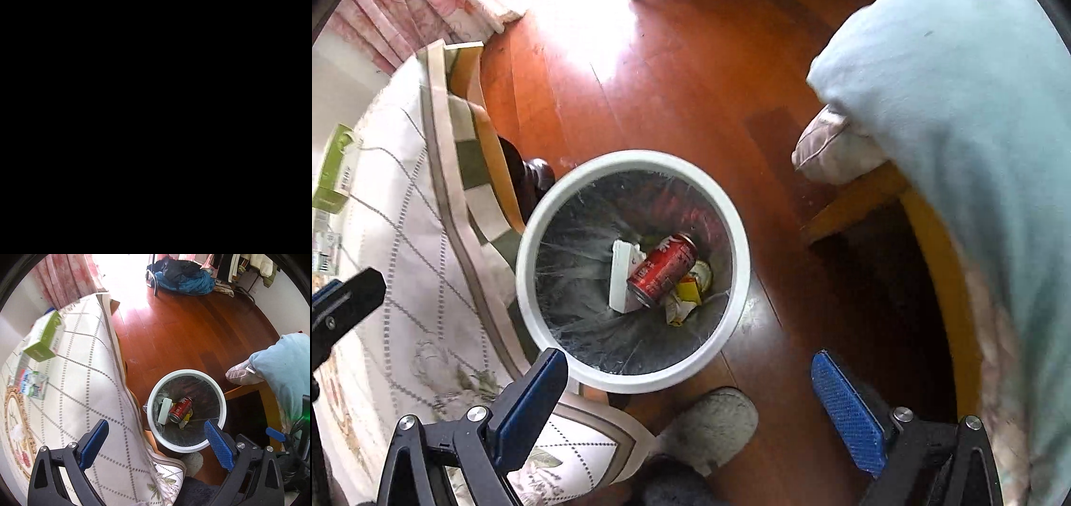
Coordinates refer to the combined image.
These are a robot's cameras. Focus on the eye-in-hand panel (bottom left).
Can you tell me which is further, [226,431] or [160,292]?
[160,292]

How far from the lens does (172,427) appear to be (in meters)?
0.501

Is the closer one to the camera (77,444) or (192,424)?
(77,444)

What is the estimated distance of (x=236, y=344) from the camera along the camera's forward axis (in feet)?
2.449

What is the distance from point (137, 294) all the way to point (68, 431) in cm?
113.4

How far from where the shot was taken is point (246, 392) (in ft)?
1.275

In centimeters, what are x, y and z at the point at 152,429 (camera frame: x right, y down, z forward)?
(-1.2, 11.7, 30.6)

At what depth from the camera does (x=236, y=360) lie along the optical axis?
706mm

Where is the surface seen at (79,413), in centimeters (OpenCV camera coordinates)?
(-11.7, 4.2, 15.1)

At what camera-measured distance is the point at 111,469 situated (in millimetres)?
133

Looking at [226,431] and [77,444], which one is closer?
[77,444]

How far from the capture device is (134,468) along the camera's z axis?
138mm

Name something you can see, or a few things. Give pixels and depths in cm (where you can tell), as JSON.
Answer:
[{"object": "checked cloth", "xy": [77, 370], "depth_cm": 16.8}, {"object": "light blue cushion", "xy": [284, 374]}, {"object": "white round trash bin", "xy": [223, 397], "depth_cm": 34.2}, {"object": "small milk carton", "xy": [33, 387]}, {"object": "green box", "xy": [43, 339]}, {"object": "red cola can", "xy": [180, 409], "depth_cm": 46.8}]

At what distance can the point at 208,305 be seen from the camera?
85.1 centimetres

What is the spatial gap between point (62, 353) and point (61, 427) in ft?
0.455

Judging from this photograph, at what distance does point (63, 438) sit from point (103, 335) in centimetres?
20.5

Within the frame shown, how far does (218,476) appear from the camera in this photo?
0.504 meters

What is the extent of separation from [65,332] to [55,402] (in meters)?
0.155
